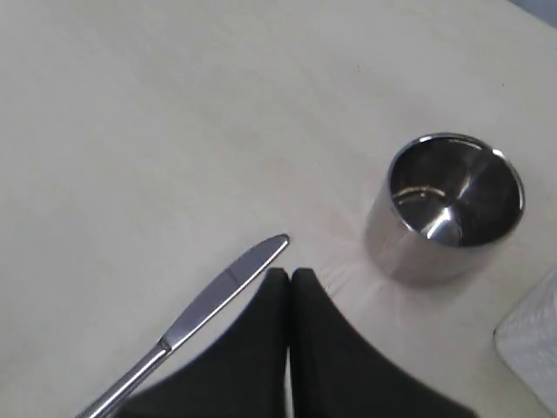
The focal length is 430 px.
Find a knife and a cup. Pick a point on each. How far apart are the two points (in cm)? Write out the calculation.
Knife: at (228, 284), depth ≈ 27.3 cm
Cup: at (446, 205), depth ≈ 28.8 cm
Difference in the image plane ≈ 15.2 cm
Depth difference = 28.8 - 27.3 = 1.5 cm
Straight-line distance = √(difference in the image plane² + depth difference²) = √(15.2² + 1.5²) = 15.3 cm
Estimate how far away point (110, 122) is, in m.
0.33
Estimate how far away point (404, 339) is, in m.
0.26
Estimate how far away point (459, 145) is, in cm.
24.6
